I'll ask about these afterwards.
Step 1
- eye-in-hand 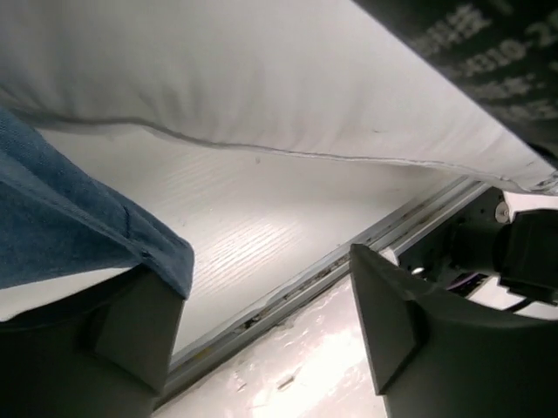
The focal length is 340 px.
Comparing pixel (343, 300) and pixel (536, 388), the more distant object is pixel (343, 300).
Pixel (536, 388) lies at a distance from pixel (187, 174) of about 0.26 m.
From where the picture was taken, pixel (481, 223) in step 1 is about 0.38 m away.
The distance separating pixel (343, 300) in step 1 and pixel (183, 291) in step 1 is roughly 0.24 m.
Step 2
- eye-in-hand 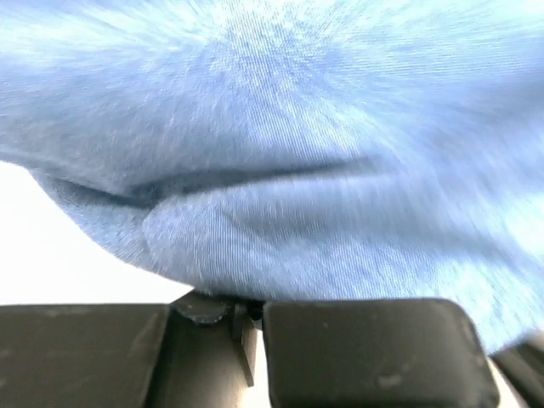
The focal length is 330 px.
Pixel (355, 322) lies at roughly 0.03 m from the camera.
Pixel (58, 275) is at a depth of 0.21 m.
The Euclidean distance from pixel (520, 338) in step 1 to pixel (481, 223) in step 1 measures 0.39 m.
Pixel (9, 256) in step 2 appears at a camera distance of 0.21 m.
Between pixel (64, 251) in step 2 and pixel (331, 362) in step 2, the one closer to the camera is pixel (331, 362) in step 2.
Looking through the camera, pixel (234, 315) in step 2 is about 0.07 m away.
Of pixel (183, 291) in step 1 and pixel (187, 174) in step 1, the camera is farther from pixel (187, 174) in step 1.
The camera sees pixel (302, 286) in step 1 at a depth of 0.33 m.
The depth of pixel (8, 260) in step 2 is 0.21 m.
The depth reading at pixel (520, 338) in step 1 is 0.05 m.
